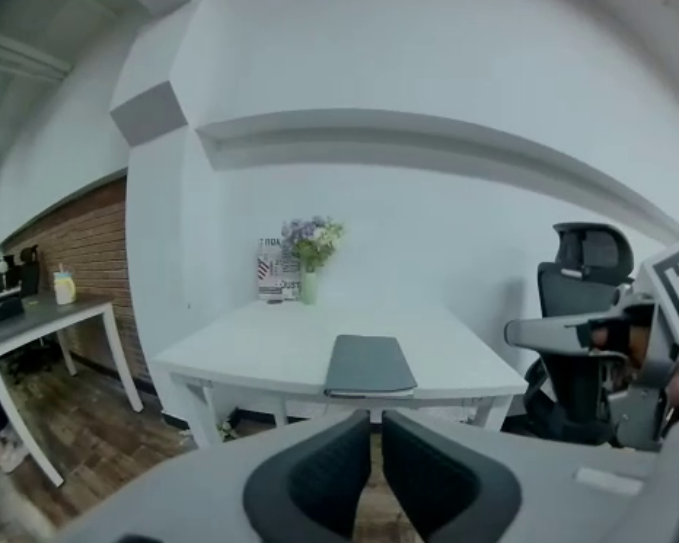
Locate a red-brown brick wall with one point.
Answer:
(67, 251)

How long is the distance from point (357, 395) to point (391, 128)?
0.95m

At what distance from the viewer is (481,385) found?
31.8cm

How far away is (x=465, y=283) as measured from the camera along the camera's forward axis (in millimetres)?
863

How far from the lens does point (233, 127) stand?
32.43 inches

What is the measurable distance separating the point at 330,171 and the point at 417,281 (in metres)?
0.59

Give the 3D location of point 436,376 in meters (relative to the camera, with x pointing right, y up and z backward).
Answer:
(0.183, -0.199, -0.361)

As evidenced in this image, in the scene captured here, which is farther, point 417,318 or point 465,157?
point 465,157

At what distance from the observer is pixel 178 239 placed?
2.671 feet

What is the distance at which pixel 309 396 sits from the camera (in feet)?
1.10

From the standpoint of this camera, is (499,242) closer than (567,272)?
No

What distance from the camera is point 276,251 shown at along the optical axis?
2.988 ft

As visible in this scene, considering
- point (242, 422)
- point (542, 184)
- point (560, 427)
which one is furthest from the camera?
point (242, 422)

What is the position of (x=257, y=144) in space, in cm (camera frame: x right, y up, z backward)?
(-37.0, 56.2, -92.1)

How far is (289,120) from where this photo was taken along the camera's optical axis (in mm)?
802

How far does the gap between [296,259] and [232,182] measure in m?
0.47

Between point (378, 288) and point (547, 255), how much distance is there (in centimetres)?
86.0

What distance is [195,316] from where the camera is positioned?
875mm
